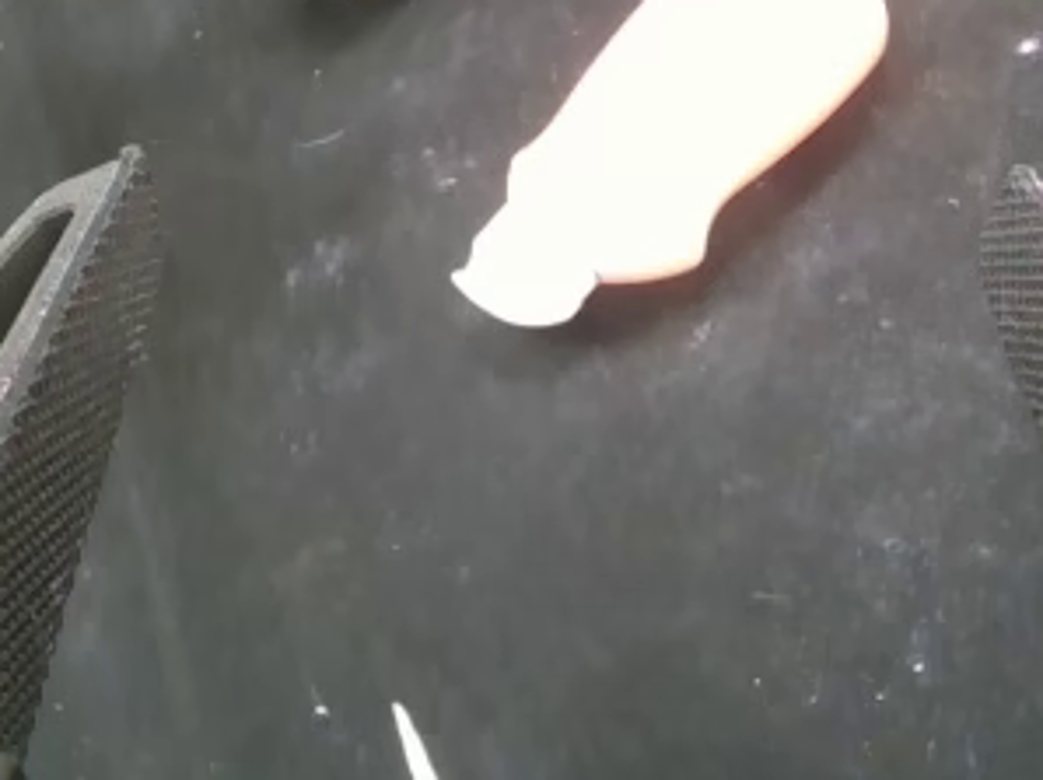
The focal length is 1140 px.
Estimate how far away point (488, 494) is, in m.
0.26
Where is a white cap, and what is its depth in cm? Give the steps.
Position in the image: (526, 274)
Opposite edges: (491, 309), (568, 233)
Size in pixels = sqrt((568 - 491)^2 + (309 - 233)^2) = 108 px
Physical size ≈ 2.5 cm
Distance = focal length * physical size / size in pixels = 1140 * 2.5 / 108 = 26.4 cm
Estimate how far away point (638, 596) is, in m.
0.23
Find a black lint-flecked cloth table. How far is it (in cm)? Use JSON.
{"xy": [778, 631], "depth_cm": 22.0}
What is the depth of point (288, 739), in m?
0.24
